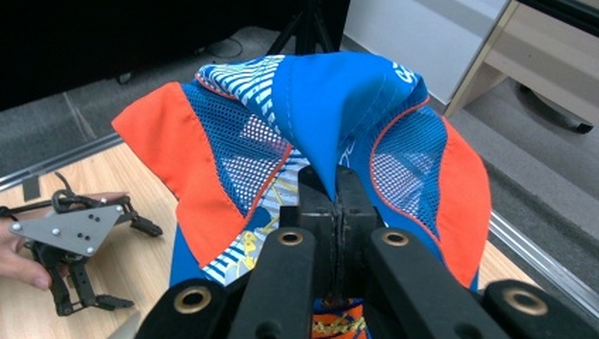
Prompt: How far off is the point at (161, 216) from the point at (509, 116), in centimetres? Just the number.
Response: 172.6

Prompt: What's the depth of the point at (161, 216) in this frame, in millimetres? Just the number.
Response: 459

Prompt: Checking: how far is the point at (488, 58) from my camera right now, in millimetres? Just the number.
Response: 1257

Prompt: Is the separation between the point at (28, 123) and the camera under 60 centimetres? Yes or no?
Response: No.

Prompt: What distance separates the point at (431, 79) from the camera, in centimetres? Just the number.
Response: 148.1

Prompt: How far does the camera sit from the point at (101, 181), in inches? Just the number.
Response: 19.2

